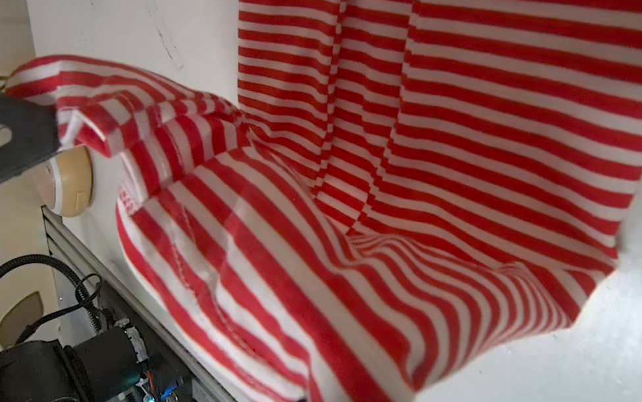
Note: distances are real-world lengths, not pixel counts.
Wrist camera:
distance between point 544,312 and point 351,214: 4.0 in
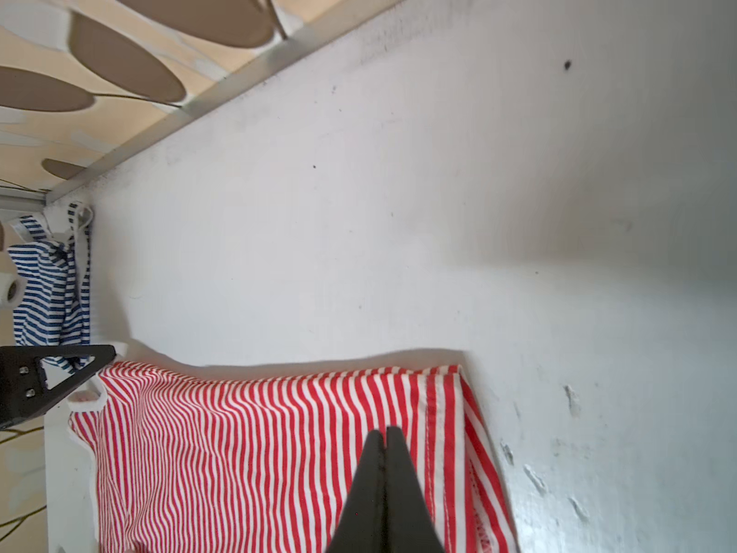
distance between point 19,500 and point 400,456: 35.6 in
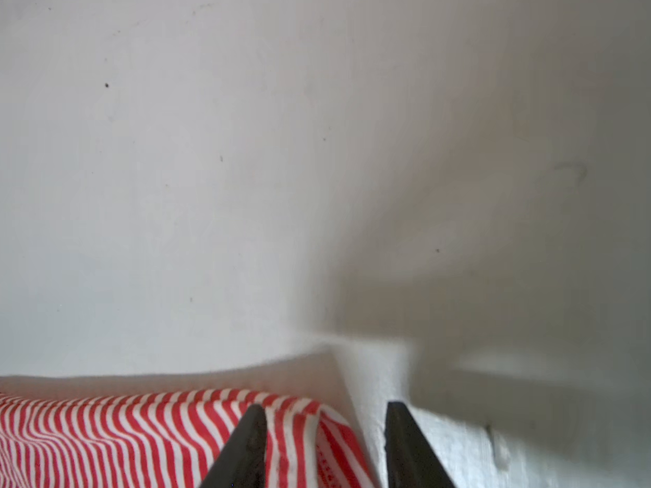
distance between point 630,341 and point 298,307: 3.3 in
